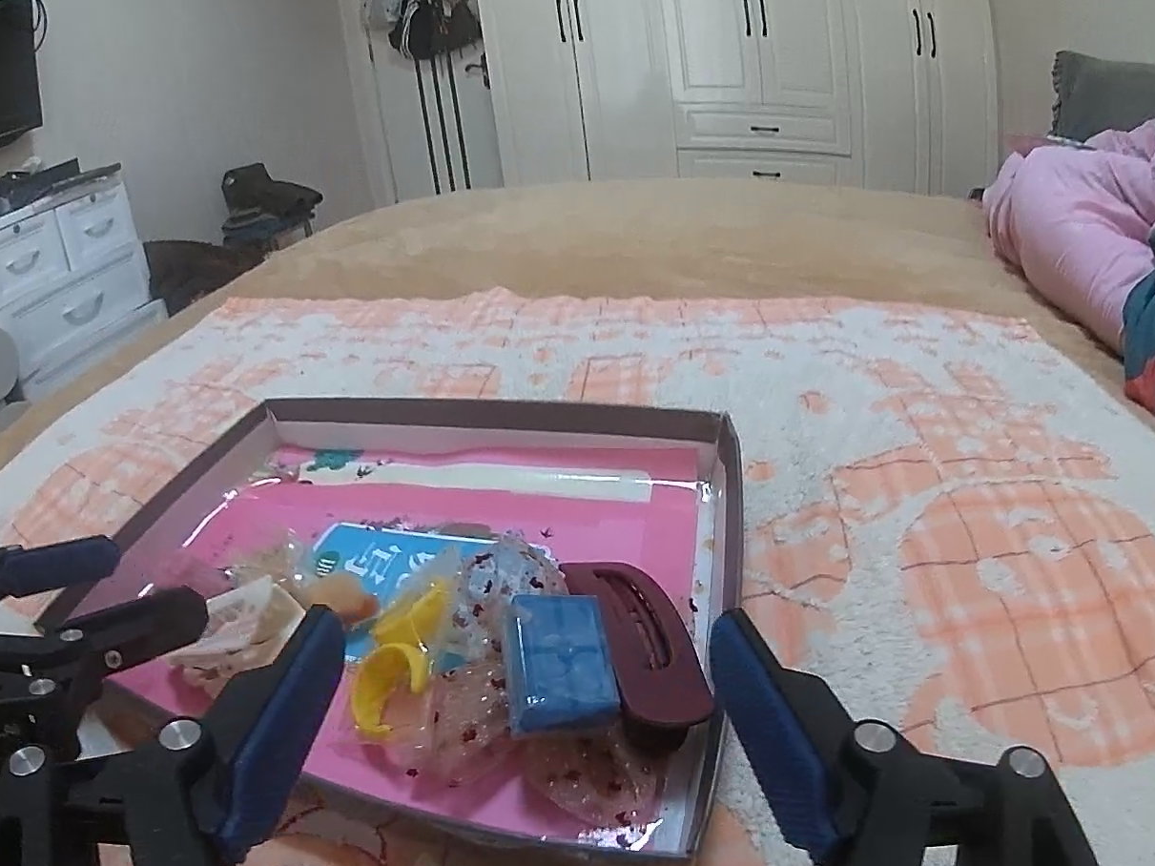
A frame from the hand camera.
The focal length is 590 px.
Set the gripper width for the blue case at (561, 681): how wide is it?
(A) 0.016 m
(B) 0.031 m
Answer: (B) 0.031 m
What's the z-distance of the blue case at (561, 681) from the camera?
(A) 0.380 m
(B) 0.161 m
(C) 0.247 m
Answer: (B) 0.161 m
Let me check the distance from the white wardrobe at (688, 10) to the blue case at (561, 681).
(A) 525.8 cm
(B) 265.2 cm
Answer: (B) 265.2 cm
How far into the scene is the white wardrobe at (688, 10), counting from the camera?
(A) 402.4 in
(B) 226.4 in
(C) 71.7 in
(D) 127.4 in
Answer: (C) 71.7 in
